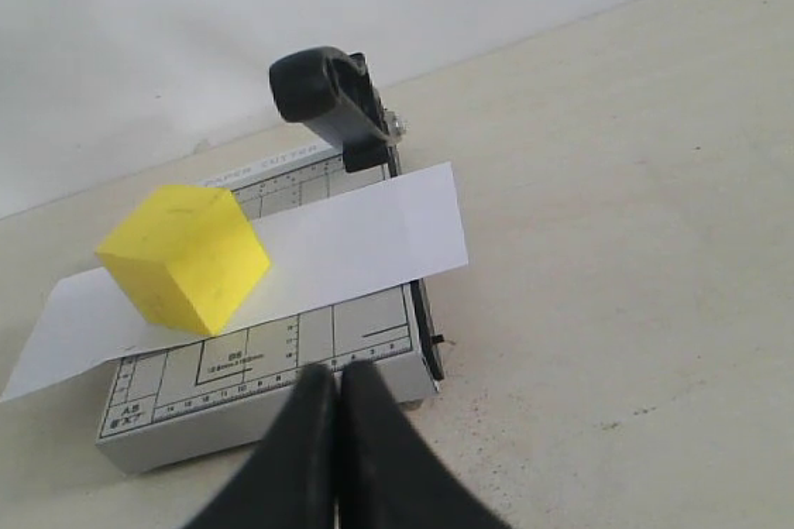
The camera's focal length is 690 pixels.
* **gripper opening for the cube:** 9 cm.
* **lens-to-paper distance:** 41 cm.
